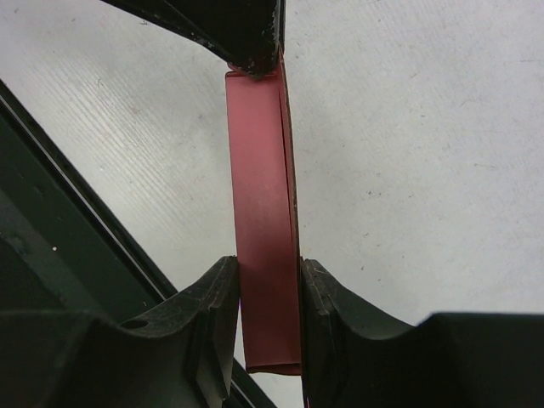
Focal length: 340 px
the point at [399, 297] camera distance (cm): 32.3
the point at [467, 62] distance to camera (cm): 29.0
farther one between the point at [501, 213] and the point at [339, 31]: point at [501, 213]
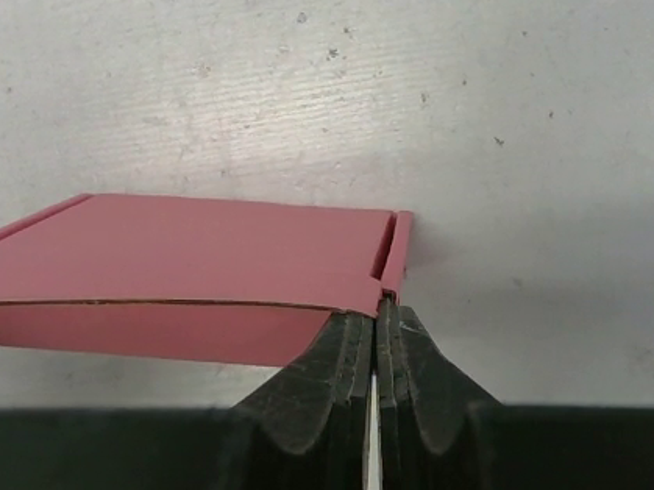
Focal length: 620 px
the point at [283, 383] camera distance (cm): 9.4
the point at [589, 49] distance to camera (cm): 21.3
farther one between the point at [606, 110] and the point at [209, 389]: point at [209, 389]
